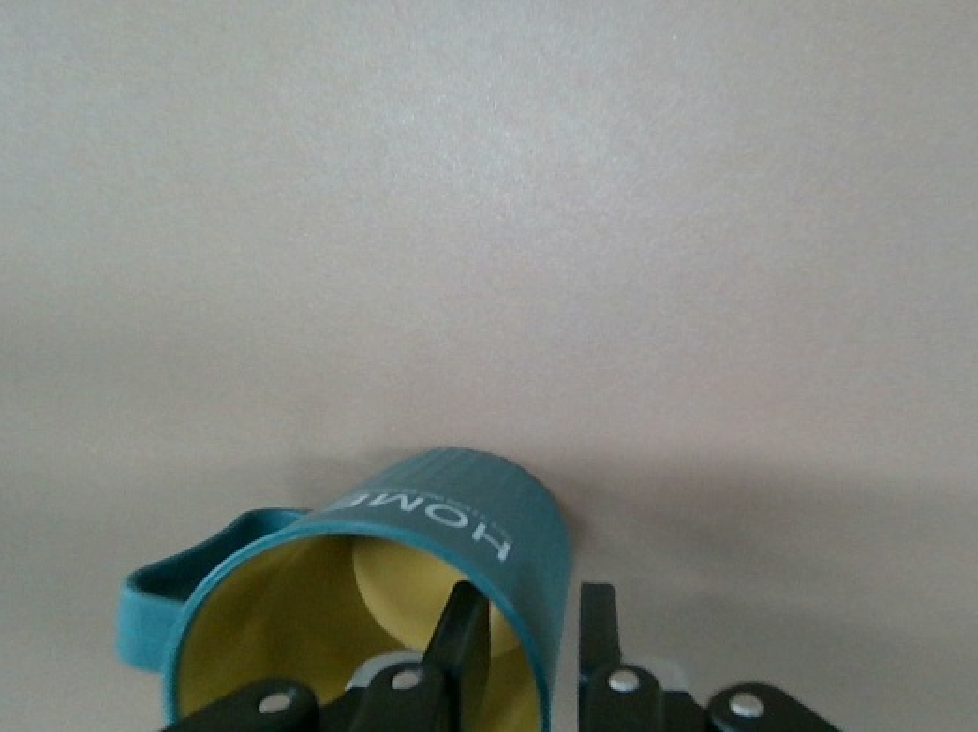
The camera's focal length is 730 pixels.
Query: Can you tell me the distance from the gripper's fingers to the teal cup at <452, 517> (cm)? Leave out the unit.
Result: 3.1
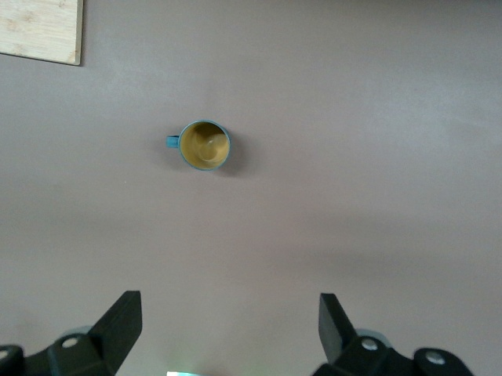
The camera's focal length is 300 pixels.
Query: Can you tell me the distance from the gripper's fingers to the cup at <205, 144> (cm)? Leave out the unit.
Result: 44.2
